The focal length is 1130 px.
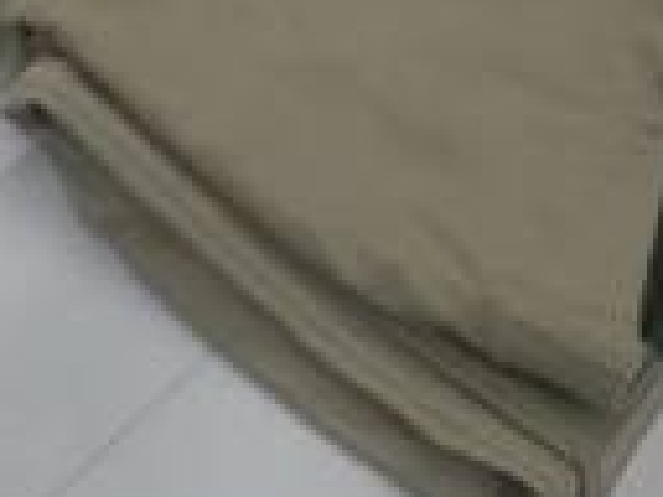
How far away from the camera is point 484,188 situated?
0.892 feet

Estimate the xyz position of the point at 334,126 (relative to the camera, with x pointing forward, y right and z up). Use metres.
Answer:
(0.275, 0.000, 0.029)

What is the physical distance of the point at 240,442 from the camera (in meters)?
0.248

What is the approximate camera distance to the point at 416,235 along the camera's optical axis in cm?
25.4

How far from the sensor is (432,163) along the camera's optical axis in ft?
0.904

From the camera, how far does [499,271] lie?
9.59 inches

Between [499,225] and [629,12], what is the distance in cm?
9.6

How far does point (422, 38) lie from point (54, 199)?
10.6cm

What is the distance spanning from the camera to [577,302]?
0.235m

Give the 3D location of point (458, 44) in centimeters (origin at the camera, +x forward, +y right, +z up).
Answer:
(30.7, 3.3, 5.4)

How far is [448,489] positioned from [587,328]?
0.157 ft

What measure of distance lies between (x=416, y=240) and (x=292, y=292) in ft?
0.098

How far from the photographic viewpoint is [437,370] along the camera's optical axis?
0.826 ft

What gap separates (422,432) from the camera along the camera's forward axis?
0.244 metres

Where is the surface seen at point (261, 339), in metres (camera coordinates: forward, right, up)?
(0.256, -0.016, -0.021)

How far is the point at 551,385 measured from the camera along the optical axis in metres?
0.244
